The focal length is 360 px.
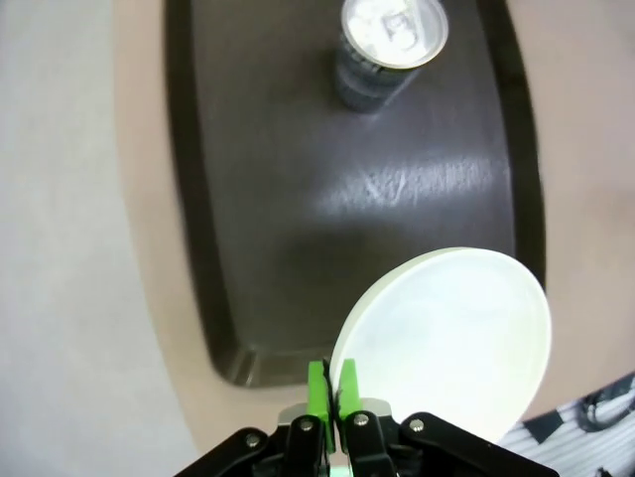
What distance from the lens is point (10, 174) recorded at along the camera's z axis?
0.28 meters

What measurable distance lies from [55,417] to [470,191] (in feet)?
1.77

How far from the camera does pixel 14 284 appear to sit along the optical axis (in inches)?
11.96

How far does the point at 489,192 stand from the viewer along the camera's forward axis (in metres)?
0.30

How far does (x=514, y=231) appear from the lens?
12.00 inches

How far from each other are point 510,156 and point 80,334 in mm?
459

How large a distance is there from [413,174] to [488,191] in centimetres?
7.7

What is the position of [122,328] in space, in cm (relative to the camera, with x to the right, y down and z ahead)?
(-18.5, 8.1, 31.7)

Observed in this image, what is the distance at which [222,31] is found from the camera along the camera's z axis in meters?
0.25

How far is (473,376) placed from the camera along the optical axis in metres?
0.15

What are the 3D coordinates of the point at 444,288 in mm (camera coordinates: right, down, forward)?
(56, 17, 141)

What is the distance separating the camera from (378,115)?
0.28 m

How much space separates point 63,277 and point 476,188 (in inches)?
15.97

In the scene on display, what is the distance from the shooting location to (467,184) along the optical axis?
291 mm

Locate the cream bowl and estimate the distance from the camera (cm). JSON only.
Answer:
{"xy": [446, 338], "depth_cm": 15.1}
